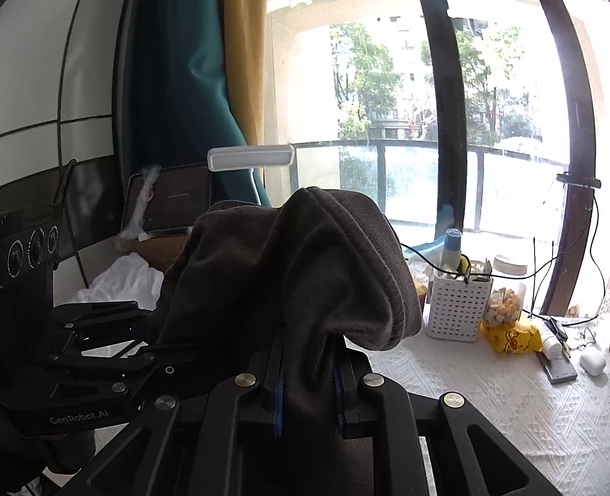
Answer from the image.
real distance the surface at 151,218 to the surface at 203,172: 17.3cm
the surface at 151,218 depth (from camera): 56.7cm
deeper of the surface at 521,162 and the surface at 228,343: the surface at 521,162
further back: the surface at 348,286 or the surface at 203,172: the surface at 203,172
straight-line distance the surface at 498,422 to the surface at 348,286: 32.1cm
